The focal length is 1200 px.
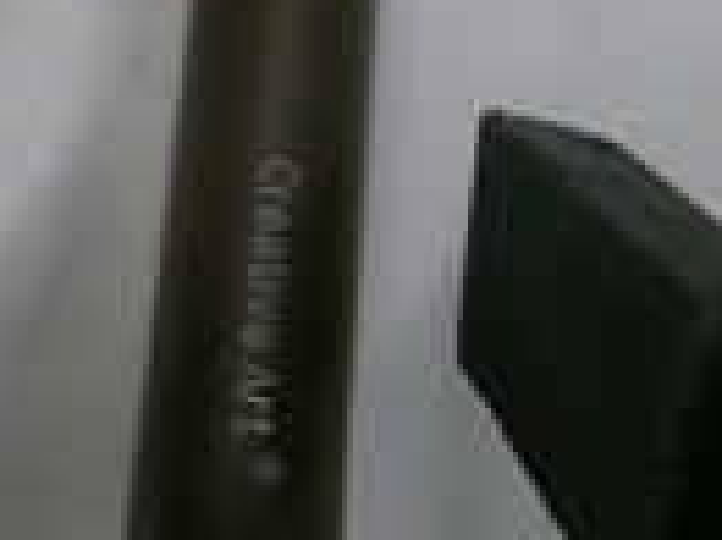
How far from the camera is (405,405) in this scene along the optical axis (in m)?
0.128

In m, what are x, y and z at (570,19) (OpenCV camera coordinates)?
(0.022, -0.028, 0.139)

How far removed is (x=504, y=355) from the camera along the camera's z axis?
0.328 feet

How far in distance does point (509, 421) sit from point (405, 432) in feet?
0.096

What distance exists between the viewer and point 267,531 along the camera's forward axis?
0.104m

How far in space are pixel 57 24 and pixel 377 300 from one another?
0.150 feet

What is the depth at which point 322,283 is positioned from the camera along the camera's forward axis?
0.364ft

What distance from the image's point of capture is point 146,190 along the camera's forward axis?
12.6cm

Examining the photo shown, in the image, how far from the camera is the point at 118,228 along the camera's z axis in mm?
125

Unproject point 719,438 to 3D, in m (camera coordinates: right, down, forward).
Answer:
(0.021, 0.010, 0.079)

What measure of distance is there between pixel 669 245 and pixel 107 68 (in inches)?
2.69

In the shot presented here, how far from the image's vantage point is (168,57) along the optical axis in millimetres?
129

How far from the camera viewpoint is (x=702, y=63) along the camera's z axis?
0.462 feet

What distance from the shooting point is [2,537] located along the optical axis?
0.118m

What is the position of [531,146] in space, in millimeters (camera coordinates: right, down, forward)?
(12, -10, 95)
